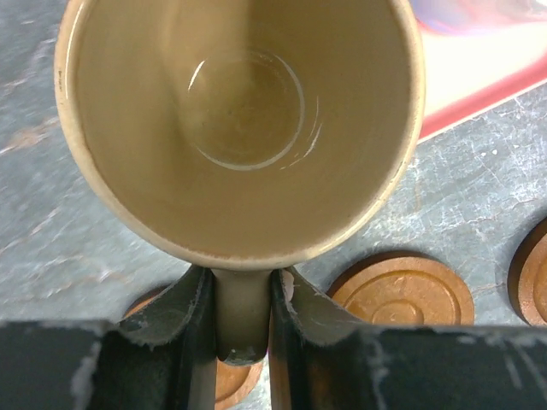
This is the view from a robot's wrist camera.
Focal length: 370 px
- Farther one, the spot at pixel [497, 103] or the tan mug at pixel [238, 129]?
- My answer is the spot at pixel [497, 103].
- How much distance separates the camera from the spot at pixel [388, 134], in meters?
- Around 0.099 m.
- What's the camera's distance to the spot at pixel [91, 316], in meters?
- It's about 0.257 m away.
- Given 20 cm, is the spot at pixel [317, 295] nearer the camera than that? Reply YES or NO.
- YES
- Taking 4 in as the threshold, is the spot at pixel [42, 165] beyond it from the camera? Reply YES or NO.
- YES
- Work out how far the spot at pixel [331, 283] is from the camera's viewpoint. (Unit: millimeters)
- Approximately 266 mm.
